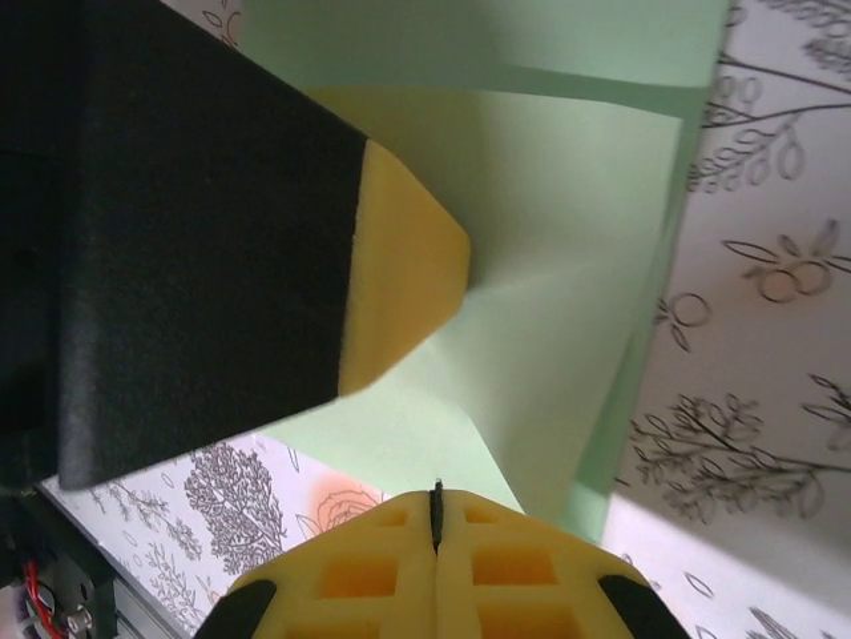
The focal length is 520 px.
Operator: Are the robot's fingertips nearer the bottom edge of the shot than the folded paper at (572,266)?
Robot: yes
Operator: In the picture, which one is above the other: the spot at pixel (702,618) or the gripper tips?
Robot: the gripper tips
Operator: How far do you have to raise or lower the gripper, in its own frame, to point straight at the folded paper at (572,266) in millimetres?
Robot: up 40 mm
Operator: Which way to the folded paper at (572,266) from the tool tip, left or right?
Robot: right
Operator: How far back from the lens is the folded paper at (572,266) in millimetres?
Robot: 95 mm
